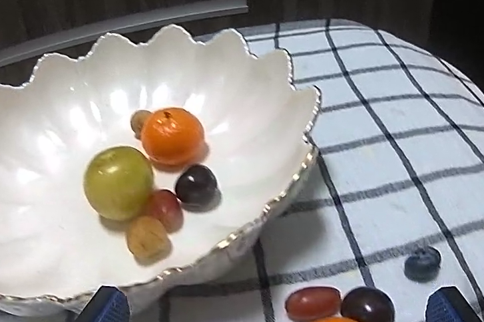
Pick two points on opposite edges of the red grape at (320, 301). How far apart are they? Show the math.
Actual span: about 2.9 cm
Edge pixels: (286, 310), (340, 297)
Span in the image = sqrt((340 - 286)^2 + (310 - 297)^2) = 56 px
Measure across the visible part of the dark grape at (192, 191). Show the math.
Actual span: about 2.8 cm
Edge pixels: (178, 199), (216, 180)
Span in the image = sqrt((216 - 178)^2 + (199 - 180)^2) = 42 px
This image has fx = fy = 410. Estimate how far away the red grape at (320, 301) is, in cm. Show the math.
Depth = focal length * actual span / span in the image = 410 * 2.9 / 56 = 21.2 cm
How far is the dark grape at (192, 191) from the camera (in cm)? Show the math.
Depth = focal length * actual span / span in the image = 410 * 2.8 / 42 = 27.3 cm
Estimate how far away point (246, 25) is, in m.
0.777
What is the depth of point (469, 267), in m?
0.222
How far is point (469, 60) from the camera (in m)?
0.720
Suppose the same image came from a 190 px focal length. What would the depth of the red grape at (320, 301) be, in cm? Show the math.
Depth = focal length * actual span / span in the image = 190 * 2.9 / 56 = 9.8 cm
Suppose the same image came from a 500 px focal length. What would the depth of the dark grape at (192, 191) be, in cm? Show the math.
Depth = focal length * actual span / span in the image = 500 * 2.8 / 42 = 33.3 cm
